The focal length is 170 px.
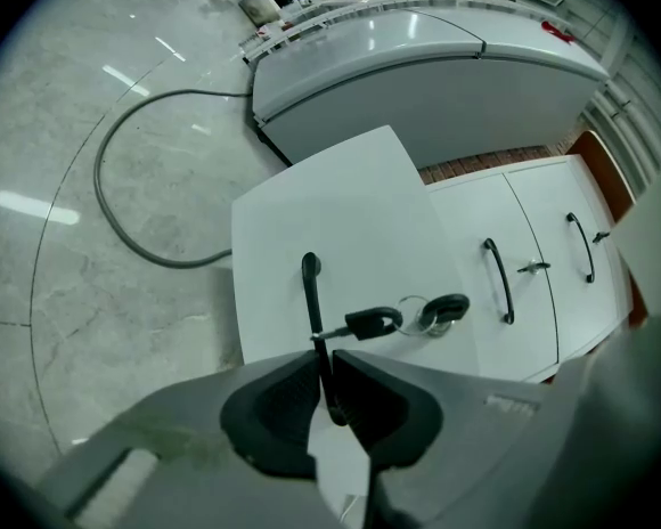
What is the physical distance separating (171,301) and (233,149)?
0.330 meters

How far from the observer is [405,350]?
10.3 centimetres

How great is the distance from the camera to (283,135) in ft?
1.341

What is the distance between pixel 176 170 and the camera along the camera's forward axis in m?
0.172

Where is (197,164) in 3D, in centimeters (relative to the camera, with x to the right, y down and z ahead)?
(-21.2, -16.1, 20.9)

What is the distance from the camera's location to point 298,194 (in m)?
0.141

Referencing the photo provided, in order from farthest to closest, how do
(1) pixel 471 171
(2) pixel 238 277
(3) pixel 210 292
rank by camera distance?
1. (1) pixel 471 171
2. (3) pixel 210 292
3. (2) pixel 238 277

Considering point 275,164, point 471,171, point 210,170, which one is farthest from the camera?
point 471,171

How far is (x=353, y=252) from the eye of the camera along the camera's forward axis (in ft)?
0.390

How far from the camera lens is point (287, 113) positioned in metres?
0.347

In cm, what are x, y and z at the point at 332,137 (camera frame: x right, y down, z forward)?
(0.8, -38.9, 45.4)

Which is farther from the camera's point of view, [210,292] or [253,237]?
[210,292]

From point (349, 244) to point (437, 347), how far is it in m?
0.093

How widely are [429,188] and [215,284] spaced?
1.091ft

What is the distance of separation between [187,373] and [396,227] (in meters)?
0.249

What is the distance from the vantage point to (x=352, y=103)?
13.75 inches

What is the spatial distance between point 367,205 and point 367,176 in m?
0.026

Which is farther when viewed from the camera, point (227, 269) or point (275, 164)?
point (275, 164)

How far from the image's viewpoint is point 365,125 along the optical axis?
1.406ft

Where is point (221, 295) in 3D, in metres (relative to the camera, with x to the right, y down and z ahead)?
(-0.152, 0.045, 0.214)

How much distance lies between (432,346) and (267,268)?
140 mm

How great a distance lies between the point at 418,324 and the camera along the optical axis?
102 millimetres
